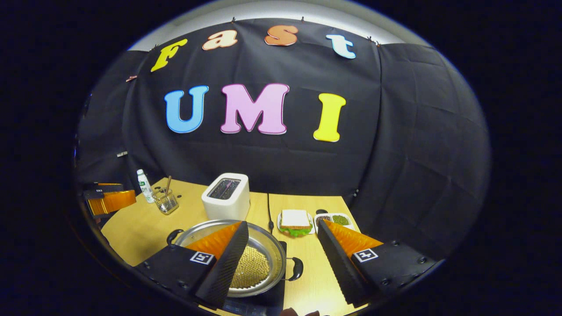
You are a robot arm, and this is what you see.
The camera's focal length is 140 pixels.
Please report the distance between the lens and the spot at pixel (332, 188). 912 millimeters
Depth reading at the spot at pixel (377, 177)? 797 millimeters
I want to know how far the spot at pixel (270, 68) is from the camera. 600 millimeters
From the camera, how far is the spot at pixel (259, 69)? 598 millimeters
